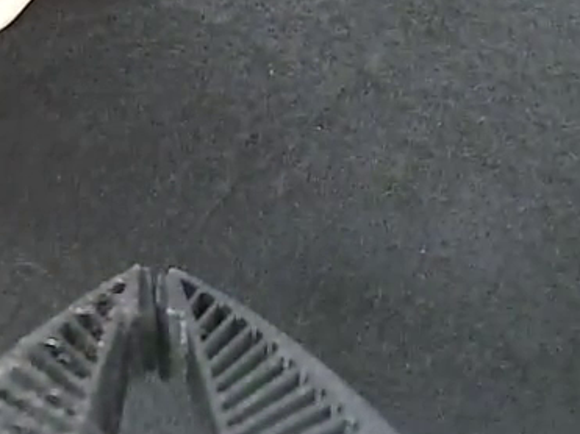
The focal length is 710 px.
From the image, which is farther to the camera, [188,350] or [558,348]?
[558,348]

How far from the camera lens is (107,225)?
0.184 metres

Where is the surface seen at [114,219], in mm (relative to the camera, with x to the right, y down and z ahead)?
(-46, 1, 185)

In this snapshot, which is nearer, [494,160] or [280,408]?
[280,408]

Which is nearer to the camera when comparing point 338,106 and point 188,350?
point 188,350

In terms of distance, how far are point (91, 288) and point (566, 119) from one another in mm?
140

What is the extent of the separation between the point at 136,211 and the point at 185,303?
6.9cm

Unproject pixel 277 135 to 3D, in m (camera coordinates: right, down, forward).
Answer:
(-0.003, -0.023, 0.197)

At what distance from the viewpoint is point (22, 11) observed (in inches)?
7.70

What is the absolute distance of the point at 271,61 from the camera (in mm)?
202

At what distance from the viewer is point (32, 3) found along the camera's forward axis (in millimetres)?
197

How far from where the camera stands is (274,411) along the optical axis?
0.320 feet

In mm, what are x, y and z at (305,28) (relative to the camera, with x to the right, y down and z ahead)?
(5, -55, 206)

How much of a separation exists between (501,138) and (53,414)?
0.153m

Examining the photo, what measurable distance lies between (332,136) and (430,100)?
0.031 meters

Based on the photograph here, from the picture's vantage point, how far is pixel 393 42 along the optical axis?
0.209 m

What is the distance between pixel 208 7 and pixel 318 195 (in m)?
0.064

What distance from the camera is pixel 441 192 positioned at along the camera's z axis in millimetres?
199

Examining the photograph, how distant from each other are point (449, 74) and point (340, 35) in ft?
0.108

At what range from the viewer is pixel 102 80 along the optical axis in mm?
194

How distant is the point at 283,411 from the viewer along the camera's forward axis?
0.098m
